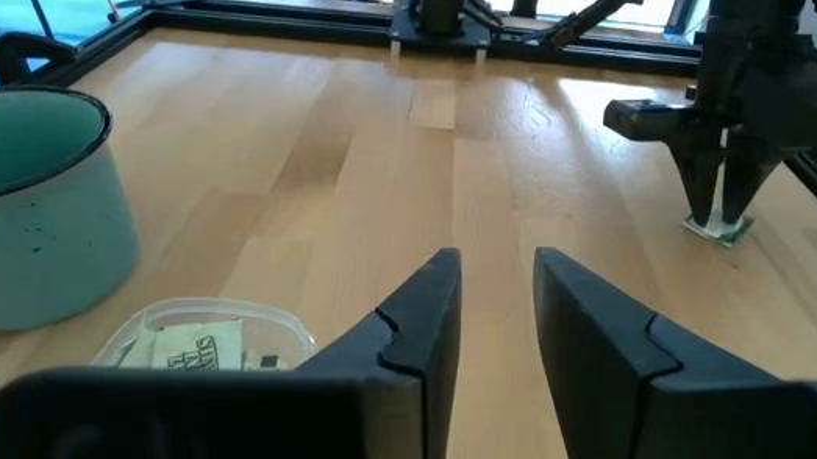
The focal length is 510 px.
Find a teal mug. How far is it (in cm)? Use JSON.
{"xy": [33, 231], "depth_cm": 24.1}
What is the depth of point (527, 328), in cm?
30.0
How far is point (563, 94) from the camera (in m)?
0.58
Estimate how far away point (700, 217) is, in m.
0.39
